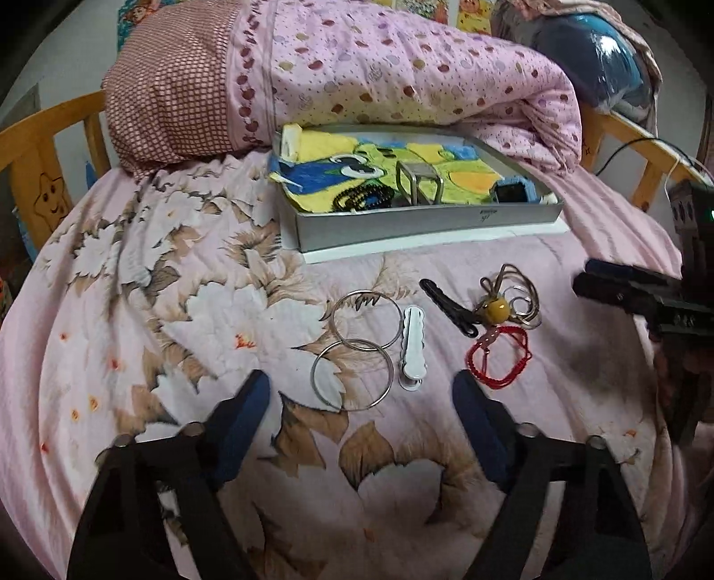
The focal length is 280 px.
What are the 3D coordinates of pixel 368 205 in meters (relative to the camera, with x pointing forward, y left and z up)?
(0.258, -0.010, 0.093)

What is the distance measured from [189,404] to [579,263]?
0.374 meters

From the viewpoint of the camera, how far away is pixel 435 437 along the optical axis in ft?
0.395

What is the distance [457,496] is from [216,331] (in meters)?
0.164

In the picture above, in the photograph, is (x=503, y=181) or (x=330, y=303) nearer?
(x=330, y=303)

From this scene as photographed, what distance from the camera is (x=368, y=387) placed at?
0.140 metres

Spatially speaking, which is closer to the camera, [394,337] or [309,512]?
[309,512]

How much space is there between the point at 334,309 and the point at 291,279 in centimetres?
4.1

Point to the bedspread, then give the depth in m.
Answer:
(134, 312), 0.137 m

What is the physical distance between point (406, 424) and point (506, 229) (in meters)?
0.241

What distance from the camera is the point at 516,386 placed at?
14.0 centimetres

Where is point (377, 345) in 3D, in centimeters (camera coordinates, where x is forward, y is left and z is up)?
(15.7, -1.1, -2.6)

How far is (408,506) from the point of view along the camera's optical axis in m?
0.097

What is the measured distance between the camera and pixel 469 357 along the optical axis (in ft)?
0.499

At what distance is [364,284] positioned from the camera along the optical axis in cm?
19.2

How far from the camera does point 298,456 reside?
0.112 metres

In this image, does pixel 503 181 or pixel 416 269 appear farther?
pixel 503 181

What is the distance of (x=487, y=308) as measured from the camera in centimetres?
16.6
